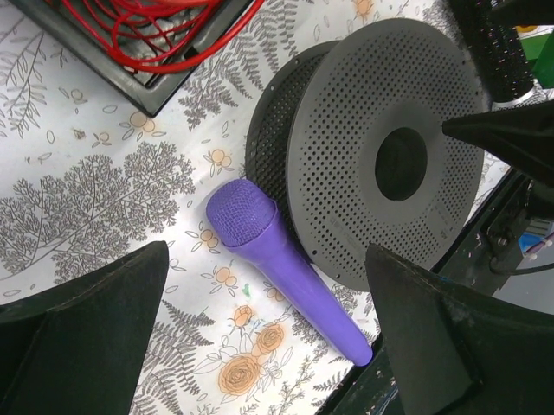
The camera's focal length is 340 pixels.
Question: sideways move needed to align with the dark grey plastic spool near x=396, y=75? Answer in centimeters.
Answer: 8.7 cm right

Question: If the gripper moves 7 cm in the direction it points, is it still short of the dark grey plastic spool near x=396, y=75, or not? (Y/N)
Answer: Y

